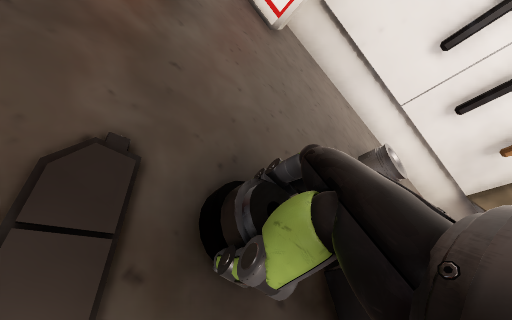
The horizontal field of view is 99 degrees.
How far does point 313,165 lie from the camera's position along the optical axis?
0.113 metres

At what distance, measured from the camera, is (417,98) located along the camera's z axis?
1.872 feet

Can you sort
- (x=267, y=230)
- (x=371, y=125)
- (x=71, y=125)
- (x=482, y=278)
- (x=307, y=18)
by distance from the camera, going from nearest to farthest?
(x=482, y=278) → (x=267, y=230) → (x=71, y=125) → (x=307, y=18) → (x=371, y=125)

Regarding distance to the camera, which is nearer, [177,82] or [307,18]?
[177,82]

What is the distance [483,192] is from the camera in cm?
64.1

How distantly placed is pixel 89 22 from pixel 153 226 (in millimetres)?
174

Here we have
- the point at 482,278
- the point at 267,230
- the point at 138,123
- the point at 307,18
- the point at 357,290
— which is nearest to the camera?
the point at 482,278

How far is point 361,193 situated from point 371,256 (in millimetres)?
22

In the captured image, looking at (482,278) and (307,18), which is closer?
(482,278)

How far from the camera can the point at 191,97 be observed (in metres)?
0.220

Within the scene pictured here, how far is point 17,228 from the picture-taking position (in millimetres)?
98

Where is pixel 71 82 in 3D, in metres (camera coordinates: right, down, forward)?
(-0.124, -0.052, 0.149)

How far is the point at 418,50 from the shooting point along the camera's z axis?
20.32 inches

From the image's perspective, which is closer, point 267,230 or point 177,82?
point 267,230

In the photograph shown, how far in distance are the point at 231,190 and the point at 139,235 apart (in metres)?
0.070

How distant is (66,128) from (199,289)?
13.0 cm

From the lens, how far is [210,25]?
31.3cm

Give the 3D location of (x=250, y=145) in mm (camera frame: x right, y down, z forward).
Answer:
(-6, -16, 247)

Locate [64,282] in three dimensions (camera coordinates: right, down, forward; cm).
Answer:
(-8.5, 5.4, 9.8)

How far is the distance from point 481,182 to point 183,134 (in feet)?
2.754

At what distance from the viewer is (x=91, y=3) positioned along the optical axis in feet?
0.626

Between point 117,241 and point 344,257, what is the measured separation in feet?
0.380

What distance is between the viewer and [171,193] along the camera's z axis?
0.160 m
